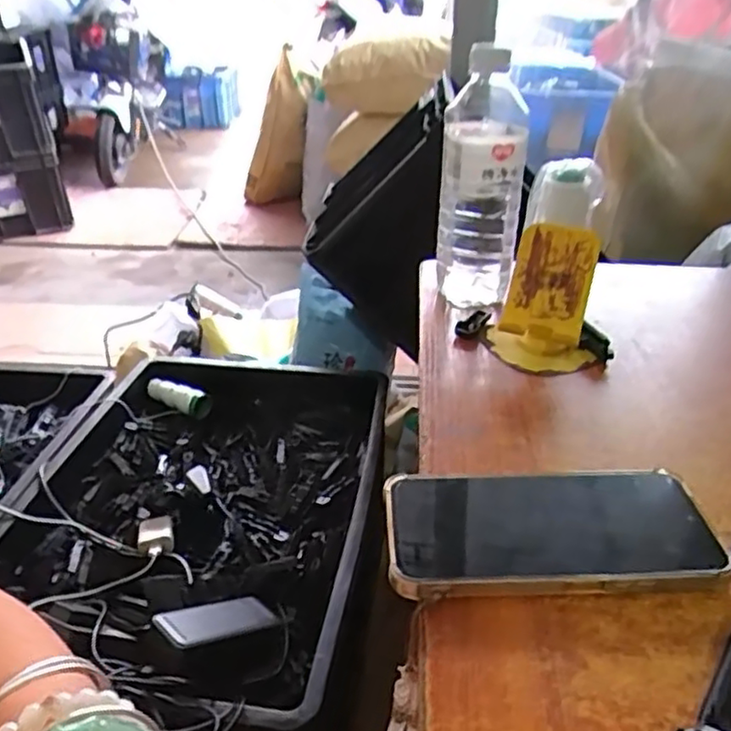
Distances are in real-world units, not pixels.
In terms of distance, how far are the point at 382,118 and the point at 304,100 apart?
87.7cm

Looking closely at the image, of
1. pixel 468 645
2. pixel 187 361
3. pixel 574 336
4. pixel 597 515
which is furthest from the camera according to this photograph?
pixel 187 361

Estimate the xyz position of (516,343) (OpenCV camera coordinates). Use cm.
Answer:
(12.3, -1.8, 54.7)

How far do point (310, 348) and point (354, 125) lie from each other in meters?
1.05

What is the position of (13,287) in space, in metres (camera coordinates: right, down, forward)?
(-1.145, -0.253, 2.191)

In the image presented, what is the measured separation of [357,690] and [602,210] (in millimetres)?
1016

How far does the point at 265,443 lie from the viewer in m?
0.99

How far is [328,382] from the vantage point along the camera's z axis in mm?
1050

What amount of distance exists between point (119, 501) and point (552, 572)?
0.69 meters

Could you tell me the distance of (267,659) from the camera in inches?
26.07

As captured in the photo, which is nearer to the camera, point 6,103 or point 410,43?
point 410,43

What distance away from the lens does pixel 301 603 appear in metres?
0.75

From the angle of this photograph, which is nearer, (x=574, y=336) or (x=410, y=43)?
(x=574, y=336)

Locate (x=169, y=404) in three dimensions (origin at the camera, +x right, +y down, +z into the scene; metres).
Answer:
(-0.311, 0.062, 1.063)

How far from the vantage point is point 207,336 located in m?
1.31

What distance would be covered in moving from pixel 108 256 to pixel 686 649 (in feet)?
7.84

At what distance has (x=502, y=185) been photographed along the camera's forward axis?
56.2 cm

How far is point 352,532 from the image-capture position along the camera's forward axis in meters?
0.76

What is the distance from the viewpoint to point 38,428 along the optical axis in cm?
101.3

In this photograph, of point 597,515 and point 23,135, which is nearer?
point 597,515

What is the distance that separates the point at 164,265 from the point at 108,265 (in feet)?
0.67

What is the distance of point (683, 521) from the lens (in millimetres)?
356

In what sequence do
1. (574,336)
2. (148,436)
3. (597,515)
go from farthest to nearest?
1. (148,436)
2. (574,336)
3. (597,515)
